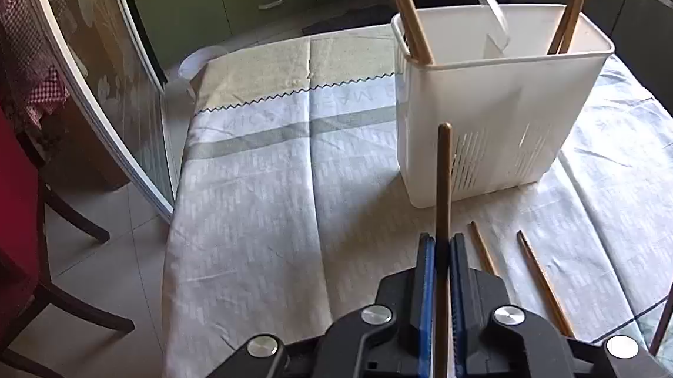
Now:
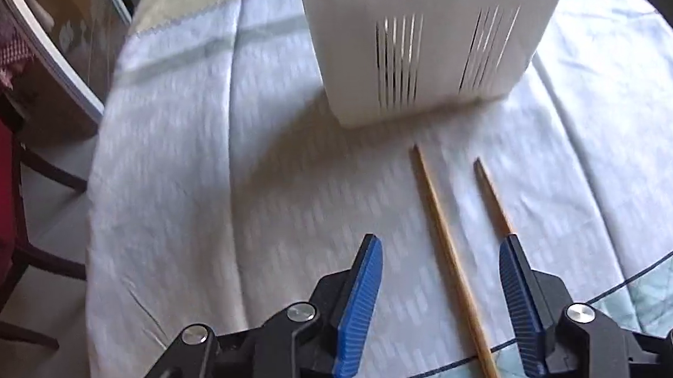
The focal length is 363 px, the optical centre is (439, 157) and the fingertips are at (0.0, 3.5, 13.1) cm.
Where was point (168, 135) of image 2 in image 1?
[256, 206]
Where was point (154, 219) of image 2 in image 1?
[247, 276]
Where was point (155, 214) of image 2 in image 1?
[248, 272]
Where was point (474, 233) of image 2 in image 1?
[520, 286]
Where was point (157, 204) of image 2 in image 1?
[249, 264]
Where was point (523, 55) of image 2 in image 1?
[552, 151]
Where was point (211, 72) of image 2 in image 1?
[292, 155]
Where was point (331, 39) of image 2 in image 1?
[423, 147]
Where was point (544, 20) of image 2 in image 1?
[569, 126]
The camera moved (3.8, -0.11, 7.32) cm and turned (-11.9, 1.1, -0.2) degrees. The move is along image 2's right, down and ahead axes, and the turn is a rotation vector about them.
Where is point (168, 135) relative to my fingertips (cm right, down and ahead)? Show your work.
In image 1: (256, 206)
Lens distortion: too large to triangulate
Depth ≈ 22.3 cm
Right of the camera ≈ -21.0 cm
Down from the camera ≈ -1.7 cm
From the fingertips = (right, down, depth) - fingertips = (-21.0, -1.7, 22.3) - (0.0, 3.5, 13.1) = (-21.0, -5.2, 9.2) cm
If I closed now, would that point be between the fingertips? no
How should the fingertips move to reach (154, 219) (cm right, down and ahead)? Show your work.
In image 1: (247, 276)
Lens distortion: too large to triangulate
Depth ≈ 19.3 cm
Right of the camera ≈ -20.0 cm
Down from the camera ≈ 4.4 cm
From the fingertips = (right, down, depth) - fingertips = (-20.0, 4.4, 19.3) - (0.0, 3.5, 13.1) = (-20.0, 0.9, 6.2) cm
If I closed now, would that point be between the fingertips? no
